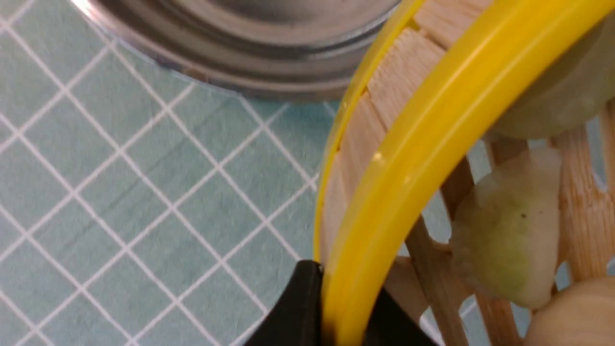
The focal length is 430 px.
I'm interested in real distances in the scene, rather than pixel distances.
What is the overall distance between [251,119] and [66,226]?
0.446 feet

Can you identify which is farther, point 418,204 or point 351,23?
point 351,23

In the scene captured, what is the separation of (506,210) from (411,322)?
38 mm

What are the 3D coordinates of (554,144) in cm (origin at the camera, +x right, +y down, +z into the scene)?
(5.6, -0.8, 10.3)

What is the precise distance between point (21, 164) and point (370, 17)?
0.236 meters

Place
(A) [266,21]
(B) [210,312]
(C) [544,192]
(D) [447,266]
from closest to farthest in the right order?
(C) [544,192] → (D) [447,266] → (A) [266,21] → (B) [210,312]

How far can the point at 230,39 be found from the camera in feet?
0.867

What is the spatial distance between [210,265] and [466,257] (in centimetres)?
21.4

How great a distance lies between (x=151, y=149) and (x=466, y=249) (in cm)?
22.4

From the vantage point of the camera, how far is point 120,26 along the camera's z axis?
250 mm

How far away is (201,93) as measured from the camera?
0.278m

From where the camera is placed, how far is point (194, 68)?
0.254 meters

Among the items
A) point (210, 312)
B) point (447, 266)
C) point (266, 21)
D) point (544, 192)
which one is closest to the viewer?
point (544, 192)

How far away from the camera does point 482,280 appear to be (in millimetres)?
111

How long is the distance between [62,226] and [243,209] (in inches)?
4.50

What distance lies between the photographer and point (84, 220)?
281 millimetres

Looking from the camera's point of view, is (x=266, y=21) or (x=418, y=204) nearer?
(x=418, y=204)

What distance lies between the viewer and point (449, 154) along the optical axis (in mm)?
61

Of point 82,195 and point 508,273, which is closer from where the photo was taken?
point 508,273

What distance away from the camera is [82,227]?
281mm

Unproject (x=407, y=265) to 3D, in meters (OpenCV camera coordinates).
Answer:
(0.026, 0.024, 0.123)

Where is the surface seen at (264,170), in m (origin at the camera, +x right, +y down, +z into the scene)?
(-0.034, -0.007, 0.288)

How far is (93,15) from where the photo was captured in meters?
0.251
